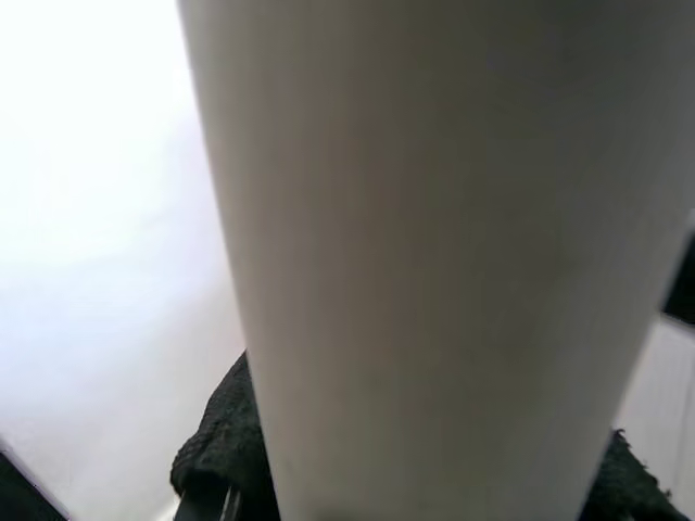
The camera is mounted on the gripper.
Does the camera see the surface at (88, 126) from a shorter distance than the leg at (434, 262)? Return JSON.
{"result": false}

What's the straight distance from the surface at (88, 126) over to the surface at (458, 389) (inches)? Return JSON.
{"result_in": 21.4}

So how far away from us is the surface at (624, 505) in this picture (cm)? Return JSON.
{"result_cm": 6.1}

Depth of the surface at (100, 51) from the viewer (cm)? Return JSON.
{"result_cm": 46.5}

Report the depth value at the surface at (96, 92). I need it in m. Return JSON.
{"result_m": 0.475}

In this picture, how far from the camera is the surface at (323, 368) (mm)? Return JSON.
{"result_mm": 56}

